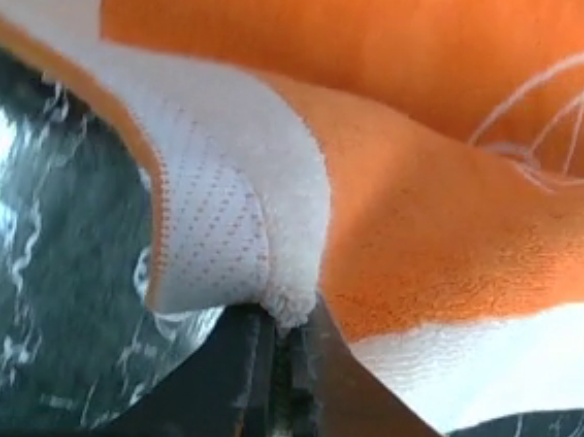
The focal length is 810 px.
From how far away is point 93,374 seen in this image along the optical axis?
30.7 centimetres

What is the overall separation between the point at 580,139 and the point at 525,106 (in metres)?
0.05

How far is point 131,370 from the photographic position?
0.32 meters

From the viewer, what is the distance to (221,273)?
13.2cm

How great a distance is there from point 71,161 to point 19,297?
52 mm

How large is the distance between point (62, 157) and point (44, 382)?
0.286 feet

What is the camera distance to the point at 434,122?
0.34m

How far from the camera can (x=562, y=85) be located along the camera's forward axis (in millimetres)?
367

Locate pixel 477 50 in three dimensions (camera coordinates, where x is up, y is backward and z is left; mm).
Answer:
(70, -334, -78)

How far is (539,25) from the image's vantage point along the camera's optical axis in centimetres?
34.6

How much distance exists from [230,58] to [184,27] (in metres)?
0.02

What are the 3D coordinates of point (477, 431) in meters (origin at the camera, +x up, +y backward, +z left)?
(-0.021, -0.079, -0.018)

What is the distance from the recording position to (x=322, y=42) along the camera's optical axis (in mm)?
297

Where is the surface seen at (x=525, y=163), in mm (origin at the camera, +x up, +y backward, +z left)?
(26, -373, -108)

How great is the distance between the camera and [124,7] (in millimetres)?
258

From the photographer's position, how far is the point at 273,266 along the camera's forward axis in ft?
0.43
